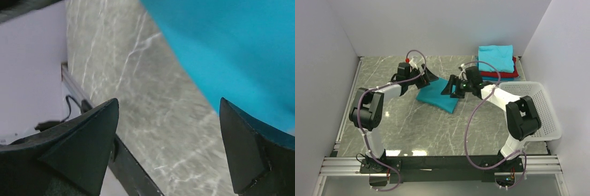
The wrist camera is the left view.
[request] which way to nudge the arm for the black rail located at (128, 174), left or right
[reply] left
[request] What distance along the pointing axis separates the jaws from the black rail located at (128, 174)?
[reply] 5.4 cm
